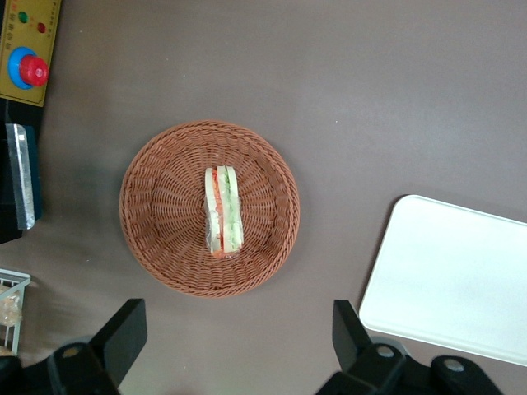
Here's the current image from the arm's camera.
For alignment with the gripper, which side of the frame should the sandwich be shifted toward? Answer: Right
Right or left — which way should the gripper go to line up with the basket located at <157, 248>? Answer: Left
